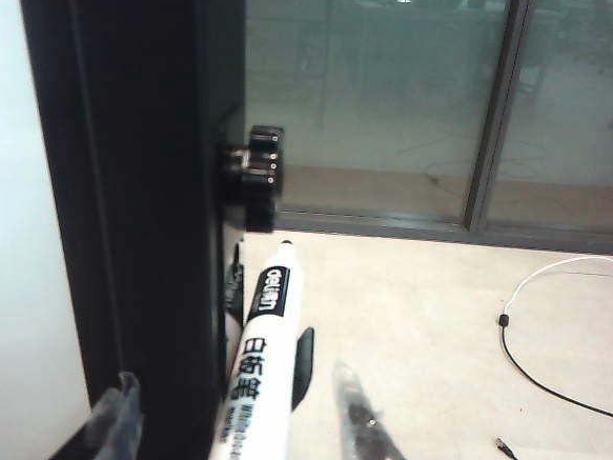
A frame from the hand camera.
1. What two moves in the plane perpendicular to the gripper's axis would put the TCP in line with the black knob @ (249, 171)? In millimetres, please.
To line the gripper up with the black knob @ (249, 171) in its own frame, it should move 3 mm right and 42 mm up.
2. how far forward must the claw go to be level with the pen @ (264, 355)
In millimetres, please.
Projected onto the approach axis, the distance from the fingertips to the pen @ (264, 355) comes to 14 mm.
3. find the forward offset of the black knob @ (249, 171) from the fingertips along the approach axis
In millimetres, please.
The forward offset of the black knob @ (249, 171) from the gripper's fingertips along the approach axis is 15 mm.
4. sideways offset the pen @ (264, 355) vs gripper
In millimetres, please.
Centering the tool tip on the pen @ (264, 355) calls for a sideways translation of 4 mm right.
